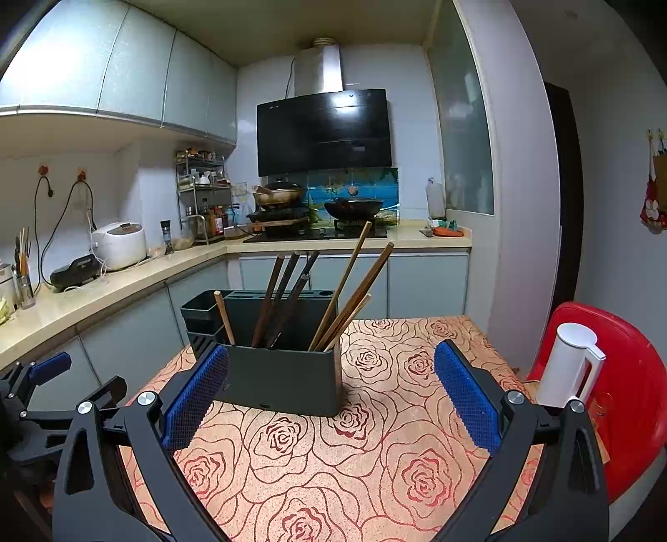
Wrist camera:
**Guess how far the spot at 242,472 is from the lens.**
22.1 cm

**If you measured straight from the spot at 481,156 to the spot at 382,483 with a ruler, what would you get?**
107.2 cm

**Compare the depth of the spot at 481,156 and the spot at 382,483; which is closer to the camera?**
The spot at 382,483

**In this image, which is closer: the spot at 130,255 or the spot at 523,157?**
The spot at 523,157

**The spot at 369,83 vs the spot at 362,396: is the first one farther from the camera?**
Yep

